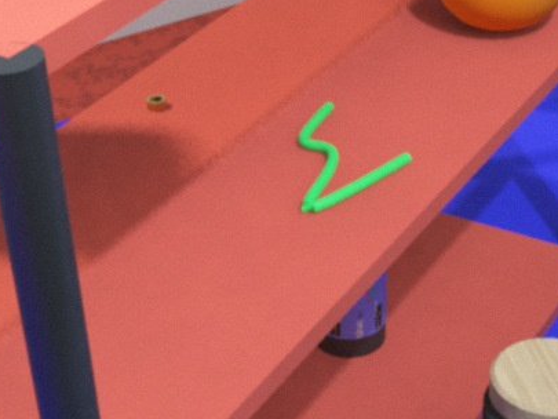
the point at (425, 131) camera depth ... 0.67 meters.
the point at (403, 102) camera depth ... 0.70 meters.
the point at (484, 109) camera depth ... 0.69 meters.
the point at (105, 266) camera depth ... 0.58 meters.
the point at (120, 185) camera depth ... 0.64 meters.
the point at (401, 137) camera depth ... 0.67 meters.
depth reading for the point at (17, 416) ... 0.50 meters.
Distance (the point at (425, 131), the point at (105, 266)) ... 0.19 meters.
